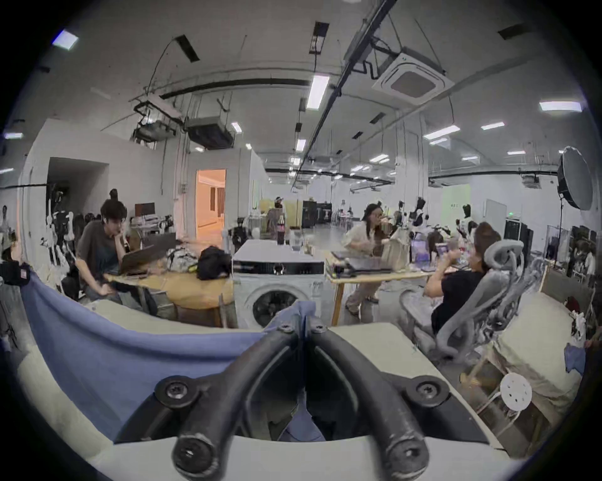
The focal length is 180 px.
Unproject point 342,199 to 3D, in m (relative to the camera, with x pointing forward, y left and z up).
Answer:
(7.830, -1.891, 1.887)

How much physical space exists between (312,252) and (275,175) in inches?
281.82

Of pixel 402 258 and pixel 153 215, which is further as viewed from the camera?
pixel 153 215

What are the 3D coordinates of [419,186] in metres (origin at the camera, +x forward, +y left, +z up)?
(5.088, -4.063, 1.880)

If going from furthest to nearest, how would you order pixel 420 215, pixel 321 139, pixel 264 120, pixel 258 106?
pixel 321 139, pixel 264 120, pixel 258 106, pixel 420 215

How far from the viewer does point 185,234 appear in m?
5.347

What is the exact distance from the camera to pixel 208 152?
5042 millimetres

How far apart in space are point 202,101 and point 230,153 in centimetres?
231.8

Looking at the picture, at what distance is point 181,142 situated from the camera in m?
4.366

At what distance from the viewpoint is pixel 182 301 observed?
3.847ft

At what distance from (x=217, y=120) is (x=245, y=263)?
4670mm

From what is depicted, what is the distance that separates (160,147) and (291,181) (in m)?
5.542

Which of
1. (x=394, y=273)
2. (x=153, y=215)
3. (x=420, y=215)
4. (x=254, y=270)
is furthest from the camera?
(x=153, y=215)

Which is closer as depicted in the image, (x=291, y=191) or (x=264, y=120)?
(x=264, y=120)

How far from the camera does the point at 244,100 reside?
15.473ft

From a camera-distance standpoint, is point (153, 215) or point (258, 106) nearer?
point (153, 215)

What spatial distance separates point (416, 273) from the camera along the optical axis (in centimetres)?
116.7

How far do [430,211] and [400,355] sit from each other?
6.340 metres

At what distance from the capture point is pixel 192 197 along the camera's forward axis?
5.222 metres

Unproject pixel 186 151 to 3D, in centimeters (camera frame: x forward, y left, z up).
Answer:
(472.9, 387.2, 302.4)

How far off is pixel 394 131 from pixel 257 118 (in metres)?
5.395

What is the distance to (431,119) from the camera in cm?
435.6

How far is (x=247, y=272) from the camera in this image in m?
1.055
